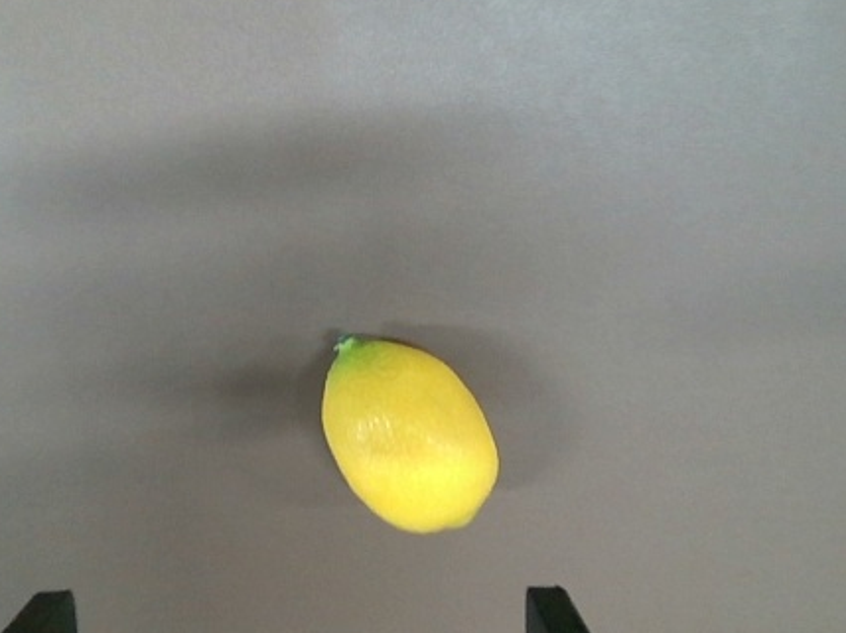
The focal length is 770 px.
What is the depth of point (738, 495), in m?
0.338
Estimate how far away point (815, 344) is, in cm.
31.6
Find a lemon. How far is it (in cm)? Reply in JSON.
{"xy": [409, 434], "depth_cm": 29.9}
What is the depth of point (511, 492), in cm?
34.8
